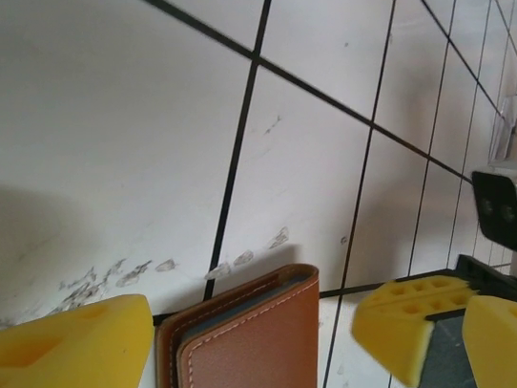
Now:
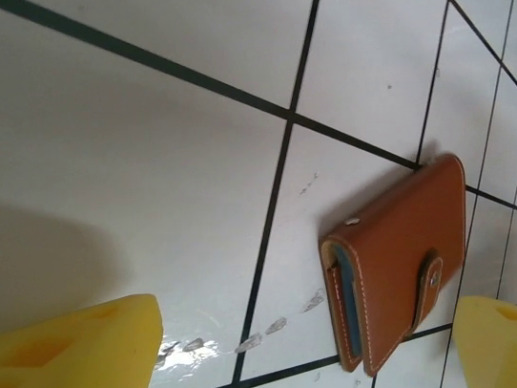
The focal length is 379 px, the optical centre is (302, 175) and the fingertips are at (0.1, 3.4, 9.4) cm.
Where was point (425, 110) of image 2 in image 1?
[380, 72]
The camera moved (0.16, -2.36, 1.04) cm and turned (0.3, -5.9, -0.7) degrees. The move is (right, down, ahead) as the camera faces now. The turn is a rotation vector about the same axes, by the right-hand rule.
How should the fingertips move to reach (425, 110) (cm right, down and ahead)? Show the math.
Same point in image 1: (380, 72)
Lens distortion: small
Corrected for the turn = (380, 72) rotated by (-0.3, 5.9, 0.7) degrees = (423, 73)
Parallax in y = 73 - 110 = -37 px
Pixels from centre = 73 - 175 = -102 px
Depth = (focal length * move down - pixels from centre * move ahead) / parallax = (379 * (-2.36) - (-102) * 1.04) / (-37) = (-894.44 - (-106.08)) / (-37) = -788.36 / (-37) = 21.3 cm
Right of the camera = (x - centre x) * depth / focal length = (425 - 302) * 21.3 / 379 = 6.9 cm
Down from the camera = (y - centre y) * depth / focal length = (110 - 175) * 21.3 / 379 = -3.7 cm
Offset = (right, down, depth) - fingertips = (6.9, -3.7, 21.3) - (0.1, 3.4, 9.4) = (6.8, -7.1, 11.9) cm
If I closed now, would that point be between the fingertips? no
